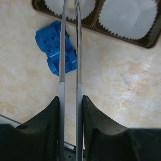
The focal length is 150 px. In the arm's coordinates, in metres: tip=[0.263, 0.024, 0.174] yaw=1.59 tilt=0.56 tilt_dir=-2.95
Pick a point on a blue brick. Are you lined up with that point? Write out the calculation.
Blue brick: pixel (52, 50)
Where the gripper would land: (79, 66)
Error right in the image ≈ -0.046 m
Error up in the image ≈ 0.036 m
Image right, in the arm's axes = (cos(yaw), sin(yaw)) = (cos(1.59), sin(1.59)) = (-0.019, 1.000)
Image up, in the arm's axes = (-sin(yaw), cos(yaw)) = (-1.000, -0.019)
Move = error right × image right + error up × image up = -0.046 × (-0.019, 1.000) + 0.036 × (-1.000, -0.019) = (-0.035, -0.047) m
Target = tip + move = (0.263, 0.024) + (-0.035, -0.047) = (0.228, -0.023) m
Distance to move = √((-0.035)² + (-0.047)²) = 0.059 m
Lined up (within 0.02 m)? 0.059 ≥ 0.02, so no
